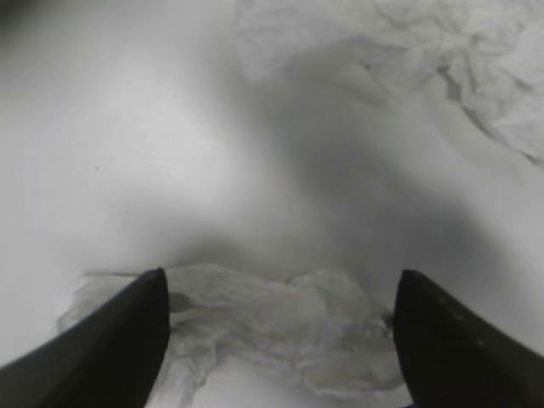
From where the picture was taken, point [512, 286] is about 15.6 centimeters away.
The direct distance between point [201, 248] and point [535, 201] works out to 12.1 centimeters.
Point [535, 201] is at a depth of 15.2 centimeters.
The 3D distance between point [344, 127] and point [316, 60] comes to 2.4 centimeters.
The distance from point [512, 286] to point [253, 72] is 12.2 centimeters.
Looking through the camera, point [201, 248] is about 14.5 centimeters away.
